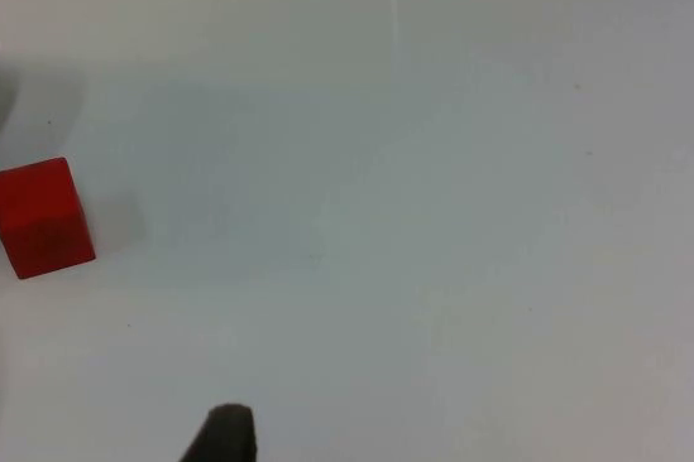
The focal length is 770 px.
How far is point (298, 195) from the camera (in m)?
0.53
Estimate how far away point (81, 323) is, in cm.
46.5
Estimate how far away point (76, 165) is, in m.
0.55
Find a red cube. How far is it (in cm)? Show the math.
Position in the image: (39, 217)
Edge pixels: (25, 165), (54, 270)
Span in pixels = √((54 - 25)² + (270 - 165)²) = 109 px
Actual span ≈ 6.7 cm
Distance from the camera = focal length × actual span / span in pixels = 770 × 6.7 / 109 = 47.3 cm
